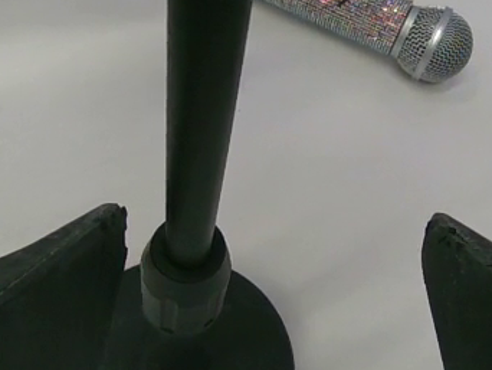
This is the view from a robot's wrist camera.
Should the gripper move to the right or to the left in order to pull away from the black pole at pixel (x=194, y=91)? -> Right.
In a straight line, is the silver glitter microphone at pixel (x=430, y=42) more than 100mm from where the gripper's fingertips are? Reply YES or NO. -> YES.
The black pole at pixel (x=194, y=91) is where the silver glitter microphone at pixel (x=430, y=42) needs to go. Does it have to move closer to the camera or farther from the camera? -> Closer.
